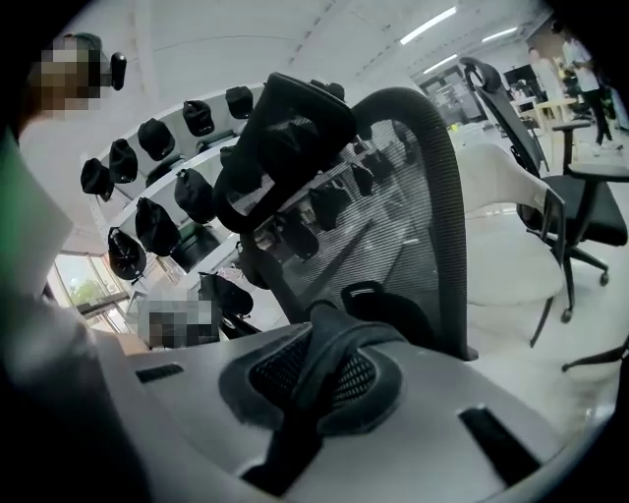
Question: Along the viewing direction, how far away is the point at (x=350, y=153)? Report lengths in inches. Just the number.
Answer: 7.7

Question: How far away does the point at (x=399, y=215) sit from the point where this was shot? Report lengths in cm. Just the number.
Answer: 18.8

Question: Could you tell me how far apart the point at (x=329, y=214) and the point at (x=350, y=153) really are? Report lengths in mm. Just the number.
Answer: 105

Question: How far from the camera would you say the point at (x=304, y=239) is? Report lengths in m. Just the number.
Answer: 0.309

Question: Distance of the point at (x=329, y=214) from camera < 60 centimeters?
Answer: Yes.

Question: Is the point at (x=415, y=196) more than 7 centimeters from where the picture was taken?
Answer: Yes.

